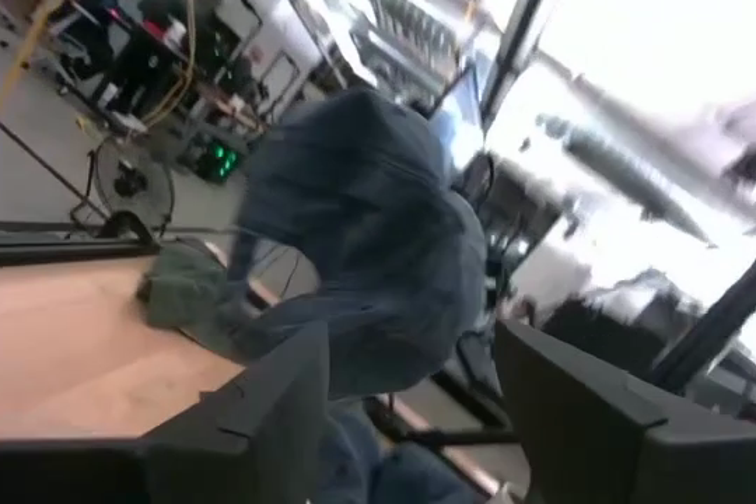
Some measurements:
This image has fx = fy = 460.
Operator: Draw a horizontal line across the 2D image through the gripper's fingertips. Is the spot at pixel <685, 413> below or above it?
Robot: below
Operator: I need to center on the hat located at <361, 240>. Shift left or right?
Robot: left
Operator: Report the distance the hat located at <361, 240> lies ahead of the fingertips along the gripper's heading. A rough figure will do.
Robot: ~14 cm
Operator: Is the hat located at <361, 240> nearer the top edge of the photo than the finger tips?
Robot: yes
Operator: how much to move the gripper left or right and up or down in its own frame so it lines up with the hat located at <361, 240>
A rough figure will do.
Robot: 1 cm to the left, 2 cm down
